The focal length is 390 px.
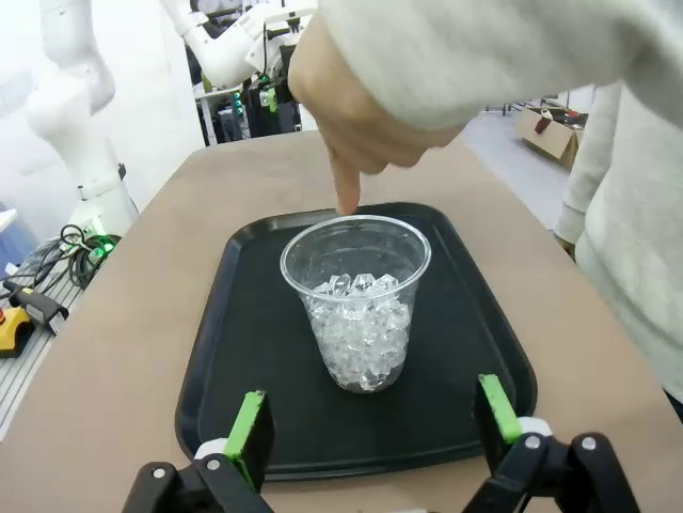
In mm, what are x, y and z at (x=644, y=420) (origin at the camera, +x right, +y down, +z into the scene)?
(210, 102, 188)

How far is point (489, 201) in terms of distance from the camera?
456mm

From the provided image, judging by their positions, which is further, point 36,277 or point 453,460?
point 36,277

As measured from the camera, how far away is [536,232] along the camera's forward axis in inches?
15.18

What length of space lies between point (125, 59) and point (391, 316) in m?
1.815

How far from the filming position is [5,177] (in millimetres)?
1632

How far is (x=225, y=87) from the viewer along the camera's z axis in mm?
601

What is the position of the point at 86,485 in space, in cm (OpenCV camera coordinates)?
(-17.9, 15.7, 20.9)

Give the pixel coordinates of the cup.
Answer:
(358,300)

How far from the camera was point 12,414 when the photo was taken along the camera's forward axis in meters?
0.395

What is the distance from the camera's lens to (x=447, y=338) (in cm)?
28.9

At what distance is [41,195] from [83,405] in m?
2.139

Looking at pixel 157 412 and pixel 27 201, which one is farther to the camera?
pixel 27 201

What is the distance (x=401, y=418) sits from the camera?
0.237m

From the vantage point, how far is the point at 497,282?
0.332m

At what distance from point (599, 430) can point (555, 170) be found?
3.287 metres

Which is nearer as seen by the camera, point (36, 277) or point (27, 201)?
point (36, 277)

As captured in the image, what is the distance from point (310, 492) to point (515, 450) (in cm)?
16.0
